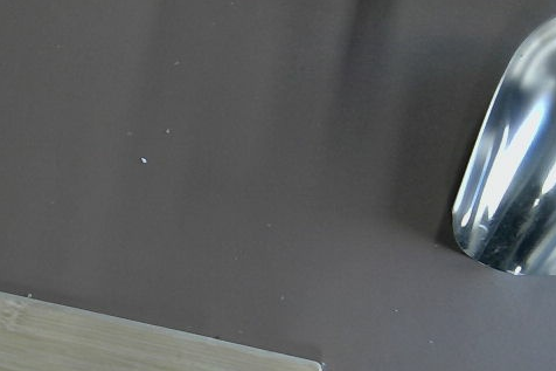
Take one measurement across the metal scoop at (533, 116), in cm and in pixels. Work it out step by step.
Physical span ≈ 12.6 cm
Opposite edges: (533, 32), (533, 273)
Span in the image = 273 − 32 = 241 px
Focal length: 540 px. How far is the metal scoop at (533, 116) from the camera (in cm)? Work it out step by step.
Distance = focal length × physical span / span in the image = 540 × 12.6 / 241 = 28.2 cm
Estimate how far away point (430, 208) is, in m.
0.318
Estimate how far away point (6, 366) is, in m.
0.321
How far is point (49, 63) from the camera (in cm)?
34.2
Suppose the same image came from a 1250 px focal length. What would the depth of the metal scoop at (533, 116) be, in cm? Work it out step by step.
Distance = focal length × physical span / span in the image = 1250 × 12.6 / 241 = 65.4 cm
